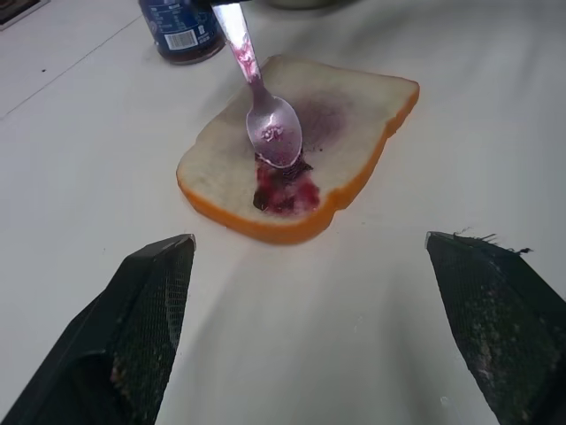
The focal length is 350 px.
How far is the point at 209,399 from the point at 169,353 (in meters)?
0.066

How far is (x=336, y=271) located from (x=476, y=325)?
8.3 cm

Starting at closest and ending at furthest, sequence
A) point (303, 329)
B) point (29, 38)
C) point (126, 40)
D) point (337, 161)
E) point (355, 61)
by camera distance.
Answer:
point (303, 329) → point (337, 161) → point (355, 61) → point (126, 40) → point (29, 38)

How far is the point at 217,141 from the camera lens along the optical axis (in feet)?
0.689

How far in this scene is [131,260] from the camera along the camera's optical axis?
74 mm

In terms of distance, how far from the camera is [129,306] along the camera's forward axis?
0.063m

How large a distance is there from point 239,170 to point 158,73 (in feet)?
0.519

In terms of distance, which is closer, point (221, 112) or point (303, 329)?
point (303, 329)

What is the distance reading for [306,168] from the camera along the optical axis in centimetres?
18.4

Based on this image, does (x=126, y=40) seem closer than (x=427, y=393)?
No

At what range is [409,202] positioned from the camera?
0.575ft

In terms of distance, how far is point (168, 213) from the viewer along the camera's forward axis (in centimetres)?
19.5

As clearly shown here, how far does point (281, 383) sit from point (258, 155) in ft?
0.380

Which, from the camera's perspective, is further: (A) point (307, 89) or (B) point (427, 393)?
(A) point (307, 89)

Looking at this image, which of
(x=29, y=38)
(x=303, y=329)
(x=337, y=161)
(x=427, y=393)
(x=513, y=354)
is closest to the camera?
(x=513, y=354)

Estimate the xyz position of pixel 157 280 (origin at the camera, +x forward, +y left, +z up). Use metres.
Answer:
(0.074, 0.027, -0.014)

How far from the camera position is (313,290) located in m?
0.155

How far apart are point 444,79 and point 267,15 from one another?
0.587 feet

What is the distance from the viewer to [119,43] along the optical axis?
1.107 feet

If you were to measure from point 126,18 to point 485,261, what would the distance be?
42.7 cm

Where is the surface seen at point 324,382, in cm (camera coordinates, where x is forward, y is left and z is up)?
(13.2, -1.5, -6.3)

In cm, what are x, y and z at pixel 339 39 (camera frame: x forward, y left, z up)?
(27.6, -4.3, 13.9)

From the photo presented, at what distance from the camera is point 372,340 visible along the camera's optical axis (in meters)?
0.138
